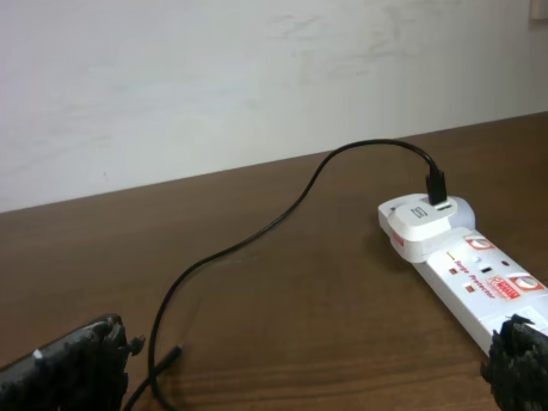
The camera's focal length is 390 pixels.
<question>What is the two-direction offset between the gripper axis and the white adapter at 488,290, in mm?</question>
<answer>right: 128 millimeters and down: 112 millimeters</answer>
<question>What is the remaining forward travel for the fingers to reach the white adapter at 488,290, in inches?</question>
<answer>6.3 inches</answer>
